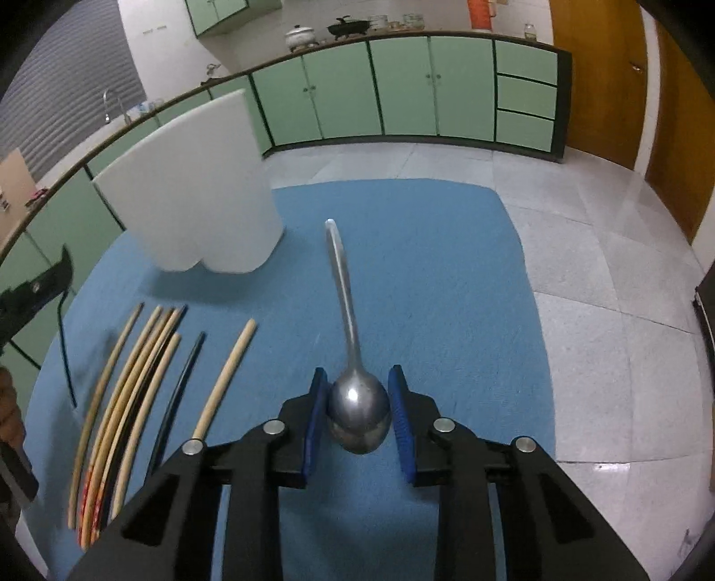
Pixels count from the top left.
I'd like to know which is nearer the camera: point (325, 160) or point (351, 268).

Point (351, 268).

At which pixel can you see a steel spoon, and how far away, in mm? (Use "unknown" if it's out of view.)

(357, 402), 108 millimetres

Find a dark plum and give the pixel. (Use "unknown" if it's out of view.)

unknown

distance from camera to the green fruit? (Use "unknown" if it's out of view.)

unknown

